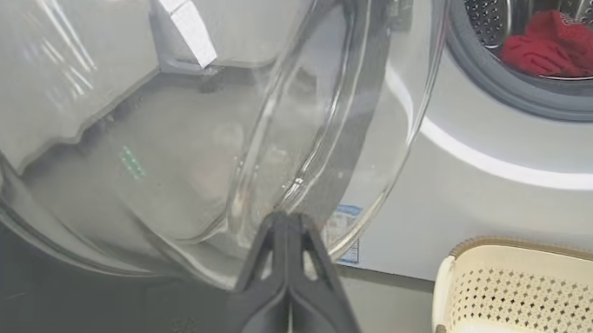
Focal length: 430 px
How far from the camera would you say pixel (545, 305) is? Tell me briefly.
I'd estimate 20.8 in.
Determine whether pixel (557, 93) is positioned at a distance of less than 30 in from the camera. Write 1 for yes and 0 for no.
1
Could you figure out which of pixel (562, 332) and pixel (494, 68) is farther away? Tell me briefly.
Pixel (562, 332) is farther.
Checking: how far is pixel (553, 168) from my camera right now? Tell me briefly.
18.4 in, roughly.
